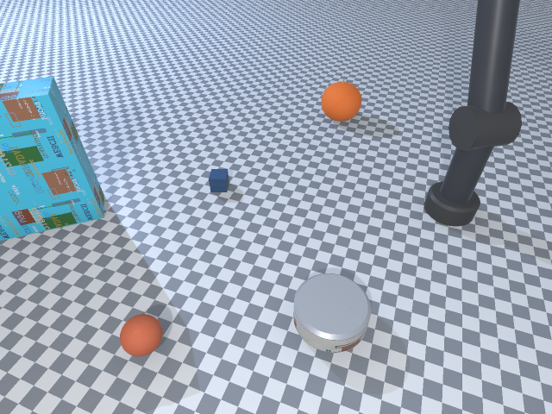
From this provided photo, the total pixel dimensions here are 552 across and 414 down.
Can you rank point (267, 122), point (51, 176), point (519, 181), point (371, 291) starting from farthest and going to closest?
point (267, 122) → point (519, 181) → point (51, 176) → point (371, 291)

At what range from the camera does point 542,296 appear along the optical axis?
441 millimetres

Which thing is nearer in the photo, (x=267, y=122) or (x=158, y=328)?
(x=158, y=328)

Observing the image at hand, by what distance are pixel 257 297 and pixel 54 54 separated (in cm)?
108.4

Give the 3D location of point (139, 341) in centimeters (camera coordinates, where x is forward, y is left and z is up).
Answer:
(36.4, 13.8, -13.6)

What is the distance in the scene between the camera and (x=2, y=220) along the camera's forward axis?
498 mm

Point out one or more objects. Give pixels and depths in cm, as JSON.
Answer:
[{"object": "ball", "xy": [141, 335], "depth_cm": 36.5}, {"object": "cube", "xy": [219, 180], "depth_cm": 58.0}, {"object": "can", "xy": [331, 312], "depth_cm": 38.7}]

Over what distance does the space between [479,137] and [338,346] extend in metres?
0.296

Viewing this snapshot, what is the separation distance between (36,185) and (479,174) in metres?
0.596

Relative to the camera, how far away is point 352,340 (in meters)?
0.375

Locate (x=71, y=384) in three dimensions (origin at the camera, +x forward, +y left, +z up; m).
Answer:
(0.368, 0.209, -0.181)

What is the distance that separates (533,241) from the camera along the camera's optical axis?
1.670ft

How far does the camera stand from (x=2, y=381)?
0.370 meters

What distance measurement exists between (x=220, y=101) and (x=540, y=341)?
28.92 inches

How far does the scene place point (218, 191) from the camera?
594mm

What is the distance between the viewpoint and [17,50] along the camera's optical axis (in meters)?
1.126

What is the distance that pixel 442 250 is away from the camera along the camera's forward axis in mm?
497
